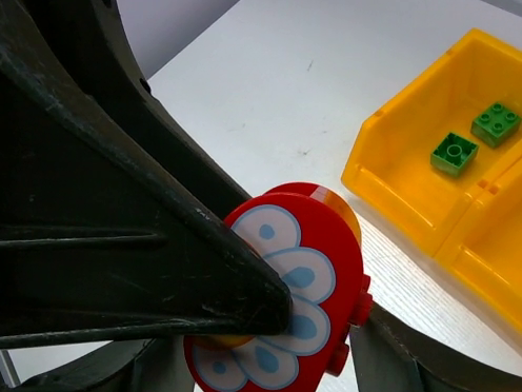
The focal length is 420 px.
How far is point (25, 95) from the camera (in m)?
0.085
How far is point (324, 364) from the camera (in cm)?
10.8
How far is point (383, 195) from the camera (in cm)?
38.1
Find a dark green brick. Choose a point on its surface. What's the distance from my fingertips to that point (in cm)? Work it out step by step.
Where the fingertips would meet: at (274, 303), depth ≈ 14.9 cm
Dark green brick: at (499, 122), depth ≈ 39.2 cm
Forward = object depth − fingertip depth = 39.2 − 14.9 = 24.3 cm
Right of the fingertips ≈ 21.5 cm
Down from the fingertips ≈ -13.7 cm
Straight-line distance = √(forward² + right² + down²) = √(24.3² + 21.5² + (-13.7)²) = 35.2 cm
